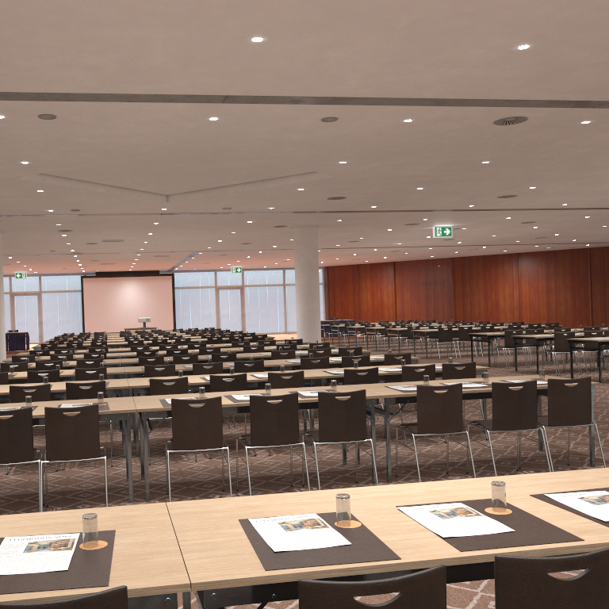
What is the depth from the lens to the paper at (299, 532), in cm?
265.8
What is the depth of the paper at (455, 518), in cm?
274.3
